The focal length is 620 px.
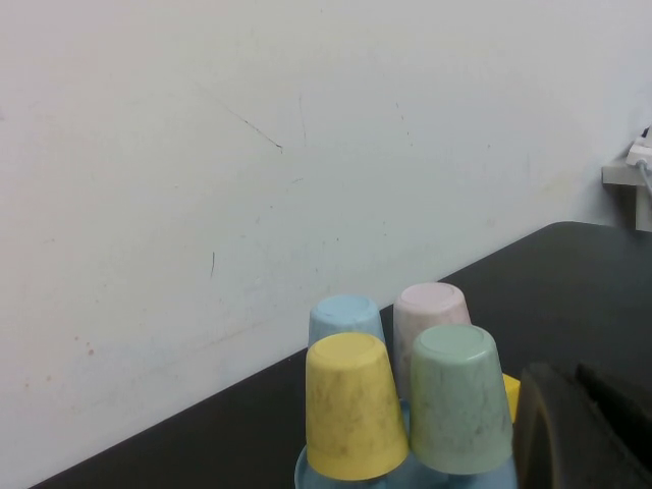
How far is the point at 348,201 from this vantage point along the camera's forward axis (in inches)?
29.95

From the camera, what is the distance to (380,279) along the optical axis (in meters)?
0.829

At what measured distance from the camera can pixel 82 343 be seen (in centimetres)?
57.0

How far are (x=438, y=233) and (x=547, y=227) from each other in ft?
1.118

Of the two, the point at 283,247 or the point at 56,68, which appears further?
the point at 283,247

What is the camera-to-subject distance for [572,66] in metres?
1.037

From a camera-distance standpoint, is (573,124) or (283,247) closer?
(283,247)

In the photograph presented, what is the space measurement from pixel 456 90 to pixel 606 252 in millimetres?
368

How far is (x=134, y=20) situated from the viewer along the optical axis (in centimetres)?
54.5

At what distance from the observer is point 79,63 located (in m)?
0.520

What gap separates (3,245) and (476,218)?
66.0 centimetres

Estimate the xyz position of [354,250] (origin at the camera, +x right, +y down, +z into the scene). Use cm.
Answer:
(3.2, 0.0, 78.5)

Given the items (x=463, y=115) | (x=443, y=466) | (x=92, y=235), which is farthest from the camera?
(x=463, y=115)

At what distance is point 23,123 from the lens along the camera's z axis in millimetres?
502

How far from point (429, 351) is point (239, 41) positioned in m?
0.380

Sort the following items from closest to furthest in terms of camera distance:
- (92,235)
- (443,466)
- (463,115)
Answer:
(443,466)
(92,235)
(463,115)

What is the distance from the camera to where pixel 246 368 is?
0.703 metres

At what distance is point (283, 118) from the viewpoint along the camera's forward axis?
0.670 m

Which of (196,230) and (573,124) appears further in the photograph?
(573,124)

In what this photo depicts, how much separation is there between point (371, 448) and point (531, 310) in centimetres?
47.4

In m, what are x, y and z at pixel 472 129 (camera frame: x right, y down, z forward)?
(0.207, -0.174, 0.896)

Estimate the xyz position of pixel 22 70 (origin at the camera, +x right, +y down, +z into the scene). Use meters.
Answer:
(-0.240, -0.141, 0.491)

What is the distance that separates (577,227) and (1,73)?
37.66 inches
